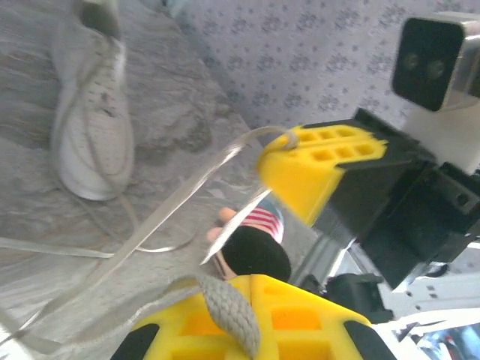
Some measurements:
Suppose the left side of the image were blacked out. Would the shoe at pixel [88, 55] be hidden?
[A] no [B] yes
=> B
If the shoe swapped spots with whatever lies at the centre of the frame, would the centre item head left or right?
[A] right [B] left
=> B
